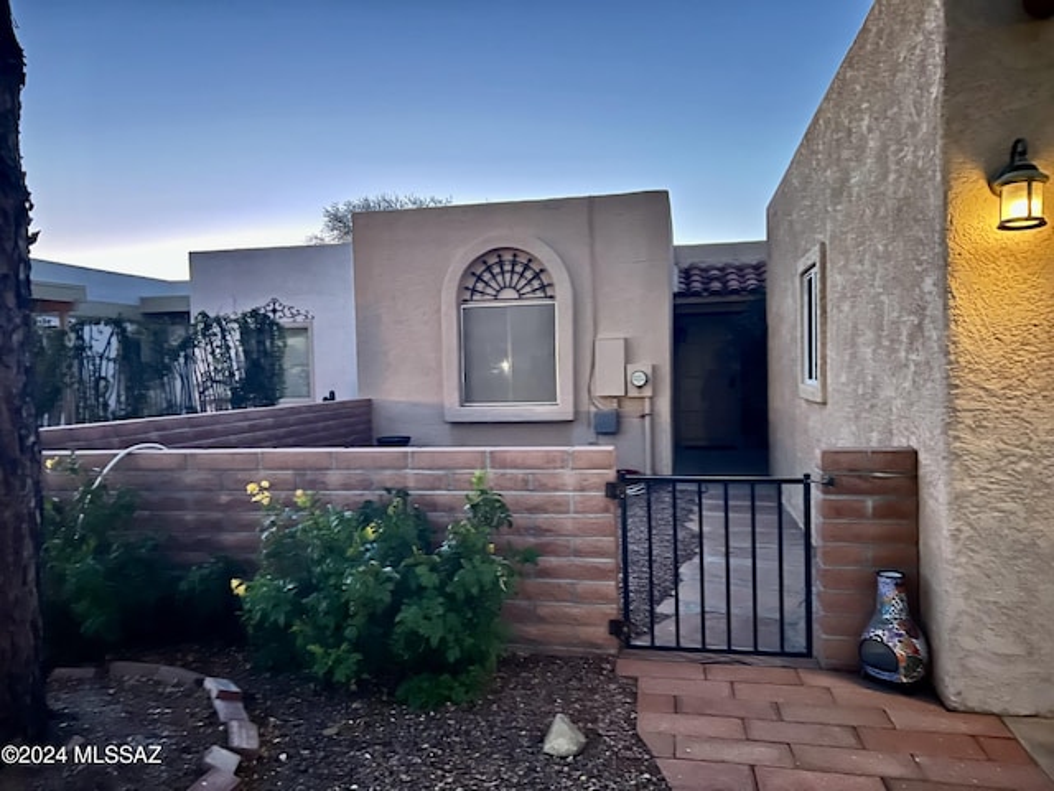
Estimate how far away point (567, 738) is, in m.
2.73
